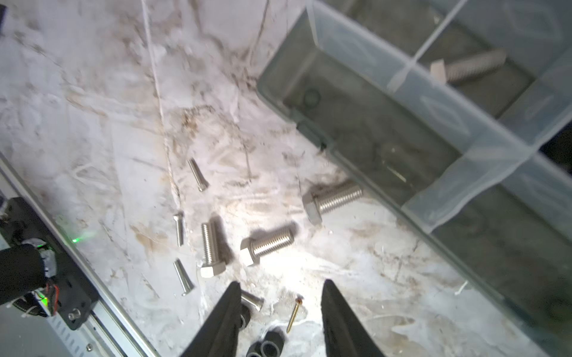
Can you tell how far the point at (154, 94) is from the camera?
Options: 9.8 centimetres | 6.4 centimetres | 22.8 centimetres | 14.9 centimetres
22.8 centimetres
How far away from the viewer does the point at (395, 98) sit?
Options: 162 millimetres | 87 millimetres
162 millimetres
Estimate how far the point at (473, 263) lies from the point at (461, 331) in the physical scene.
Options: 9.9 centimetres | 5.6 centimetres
5.6 centimetres
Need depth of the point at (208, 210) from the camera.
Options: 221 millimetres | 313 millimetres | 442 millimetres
221 millimetres
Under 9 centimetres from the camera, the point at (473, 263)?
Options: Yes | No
No
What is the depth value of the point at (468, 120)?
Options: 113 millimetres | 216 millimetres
113 millimetres
